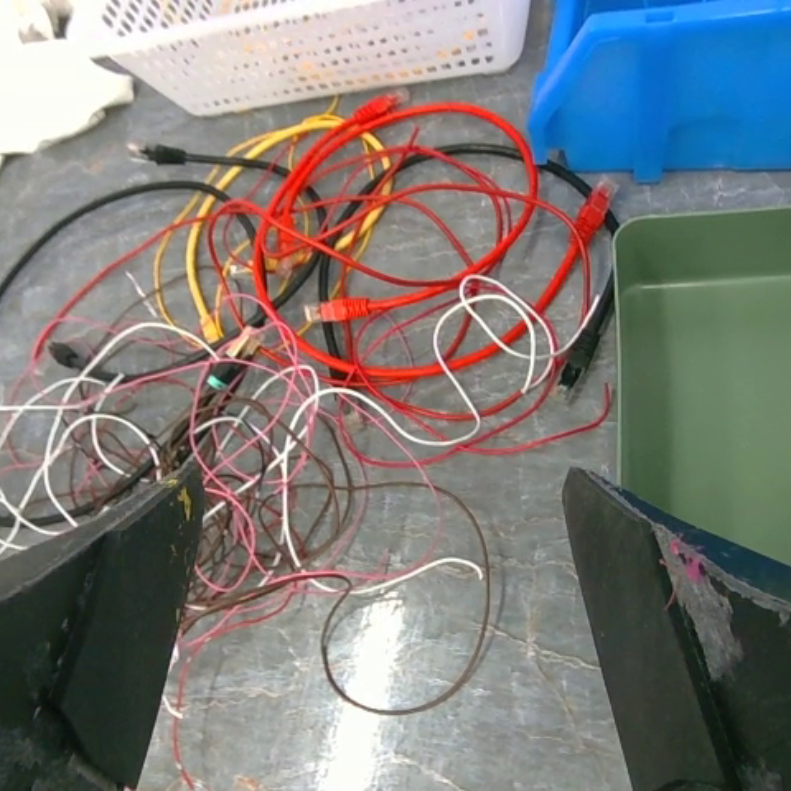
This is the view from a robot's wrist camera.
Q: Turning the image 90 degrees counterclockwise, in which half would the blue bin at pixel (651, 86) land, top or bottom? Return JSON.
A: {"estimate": "top"}
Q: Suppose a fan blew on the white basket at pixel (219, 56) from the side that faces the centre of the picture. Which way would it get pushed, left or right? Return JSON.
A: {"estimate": "left"}
